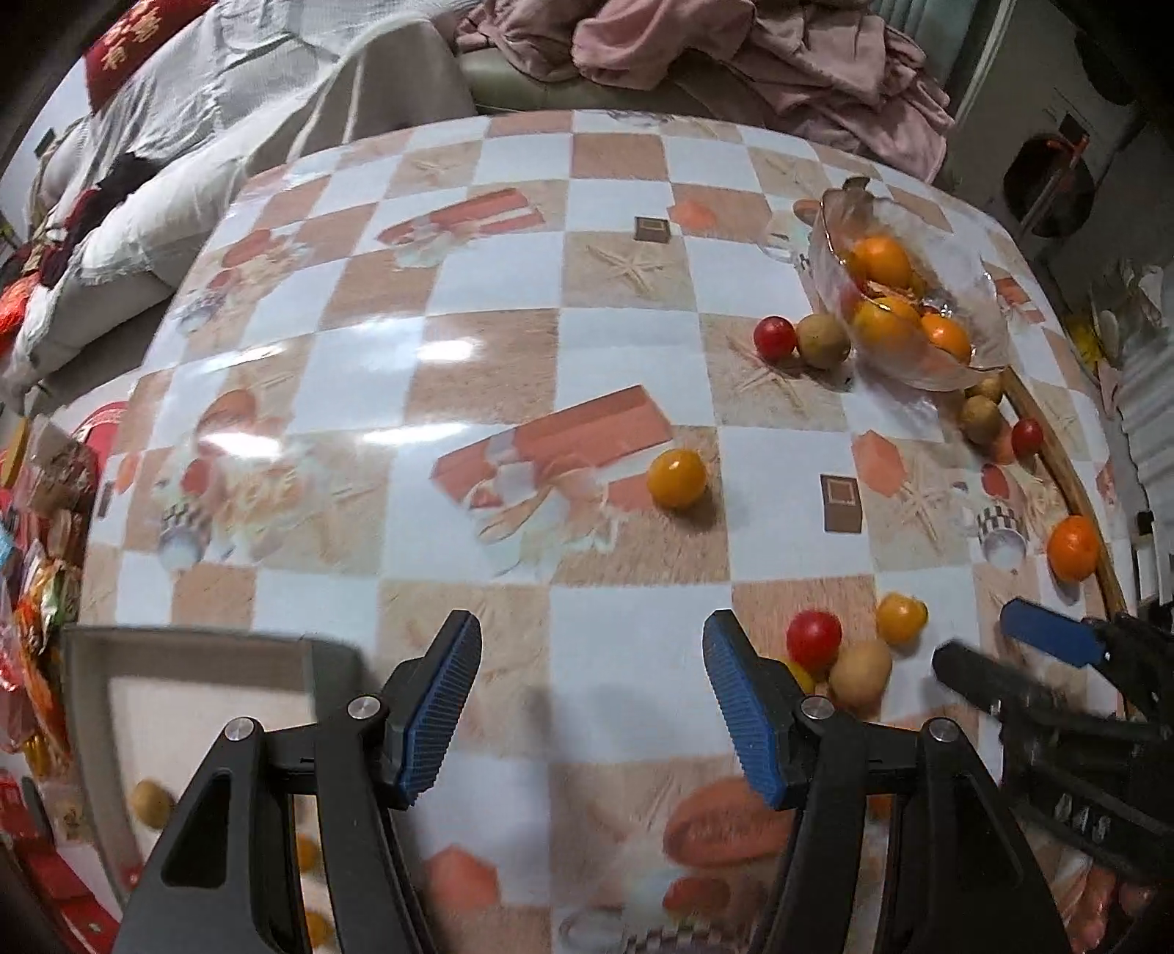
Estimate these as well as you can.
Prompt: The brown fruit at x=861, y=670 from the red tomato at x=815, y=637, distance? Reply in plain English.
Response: They're about 2.2 cm apart.

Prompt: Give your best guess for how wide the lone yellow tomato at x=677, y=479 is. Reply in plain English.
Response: It's about 2.3 cm across.

